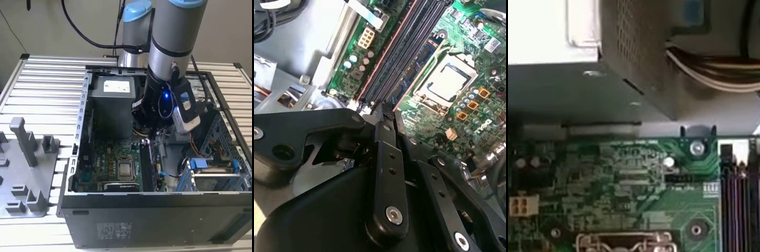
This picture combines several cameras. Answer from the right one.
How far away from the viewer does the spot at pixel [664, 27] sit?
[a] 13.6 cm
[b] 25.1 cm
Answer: [b]
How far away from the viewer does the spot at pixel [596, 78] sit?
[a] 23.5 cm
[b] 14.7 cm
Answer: [b]
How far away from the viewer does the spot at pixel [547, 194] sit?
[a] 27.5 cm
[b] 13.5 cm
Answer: [a]
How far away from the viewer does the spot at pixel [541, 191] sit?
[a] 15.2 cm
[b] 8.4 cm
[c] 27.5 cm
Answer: [c]
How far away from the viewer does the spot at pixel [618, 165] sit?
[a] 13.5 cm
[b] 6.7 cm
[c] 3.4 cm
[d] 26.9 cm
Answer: [d]
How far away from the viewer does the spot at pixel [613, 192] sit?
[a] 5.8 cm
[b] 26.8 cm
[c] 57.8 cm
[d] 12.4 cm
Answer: [b]
